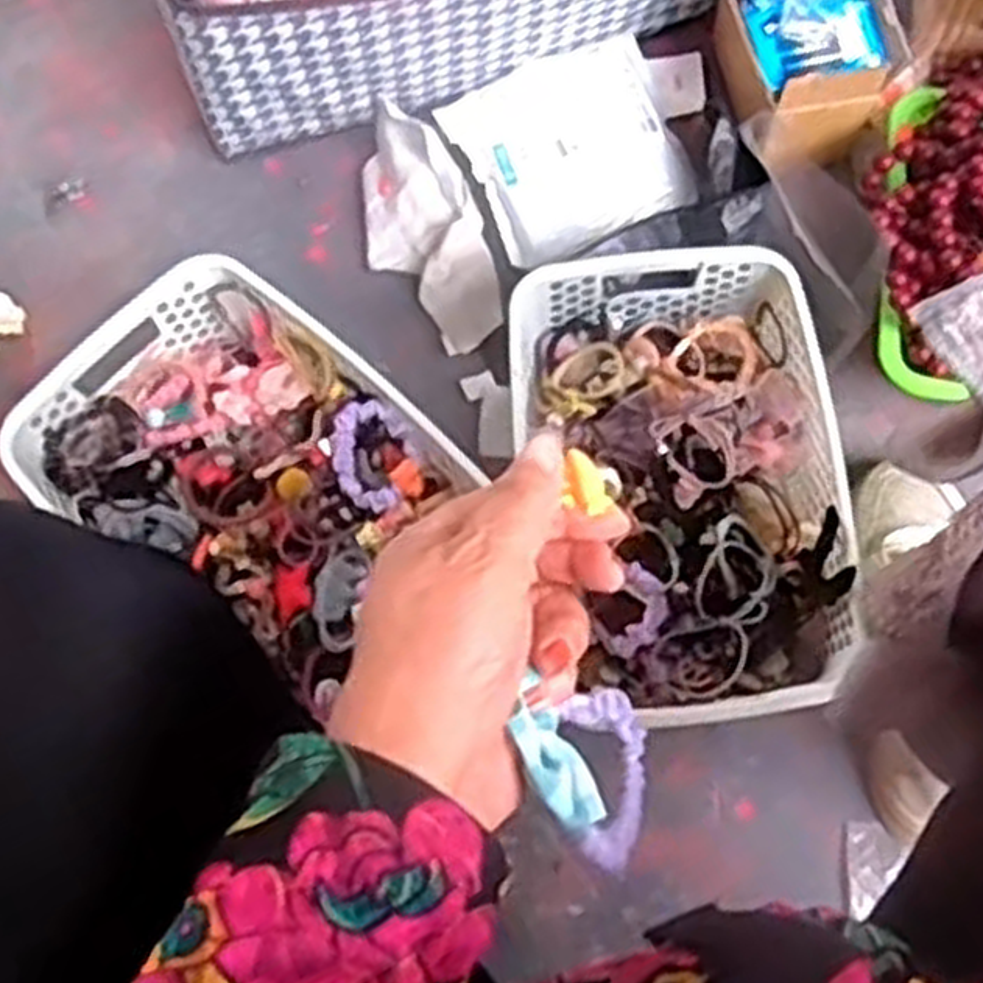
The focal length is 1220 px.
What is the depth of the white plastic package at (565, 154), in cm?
90.4
